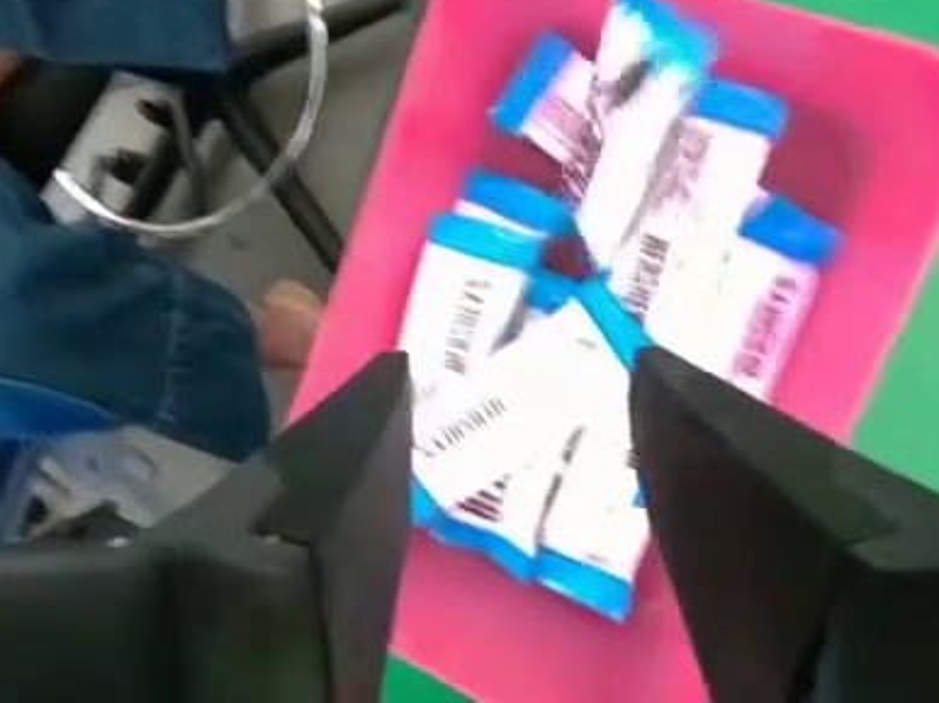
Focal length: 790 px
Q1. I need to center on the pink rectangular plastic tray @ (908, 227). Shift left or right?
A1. right

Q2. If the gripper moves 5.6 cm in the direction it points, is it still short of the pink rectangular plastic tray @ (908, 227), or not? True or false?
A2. true

